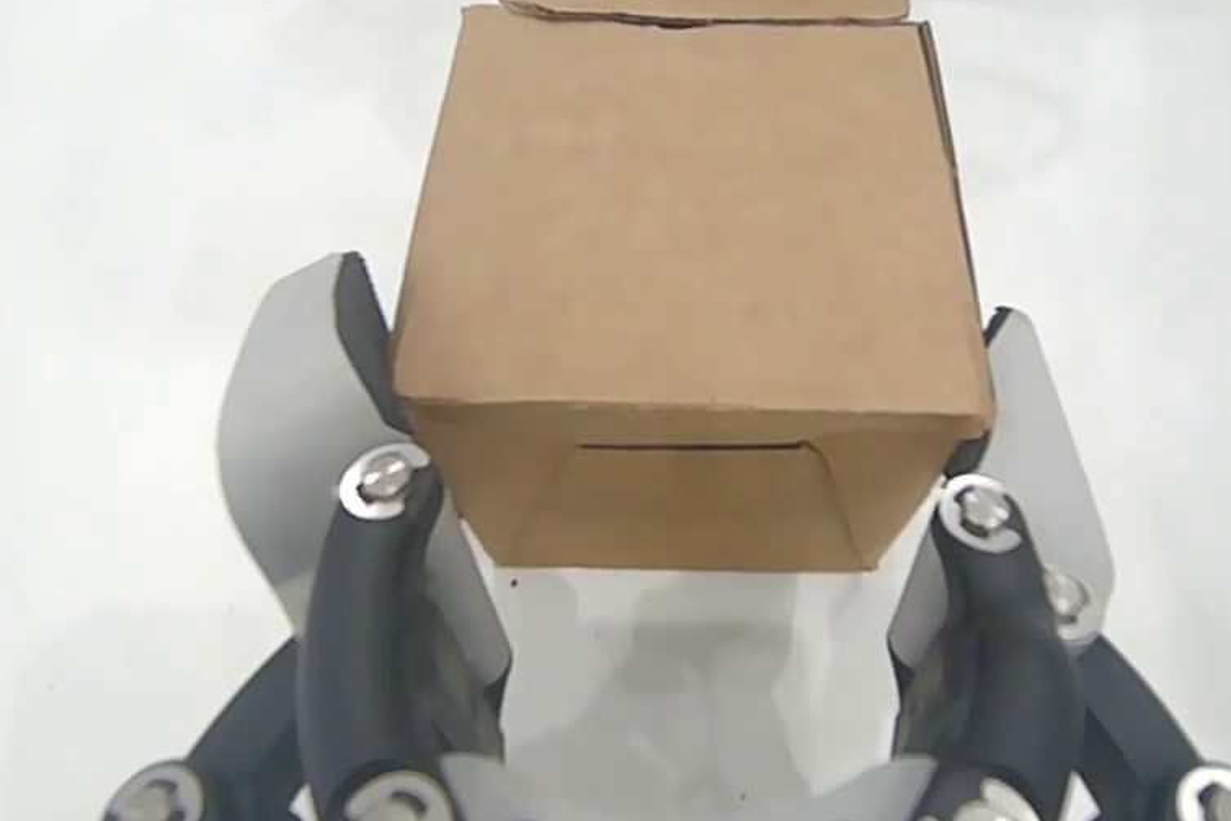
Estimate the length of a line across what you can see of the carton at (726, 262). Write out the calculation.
Real span ≈ 7.9 cm
Edges: (409, 256), (972, 268)
Span in the image = √((972 − 409)² + (268 − 256)²) = 563 px
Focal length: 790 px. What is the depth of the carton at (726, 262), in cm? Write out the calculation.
Depth = focal length × real span ÷ span in the image = 790 × 7.9 ÷ 563 = 11.1 cm
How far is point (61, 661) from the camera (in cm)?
14.6
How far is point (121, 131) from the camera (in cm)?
21.9
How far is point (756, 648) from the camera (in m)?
0.157
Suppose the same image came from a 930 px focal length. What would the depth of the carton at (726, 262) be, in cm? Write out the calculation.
Depth = focal length × real span ÷ span in the image = 930 × 7.9 ÷ 563 = 13.0 cm
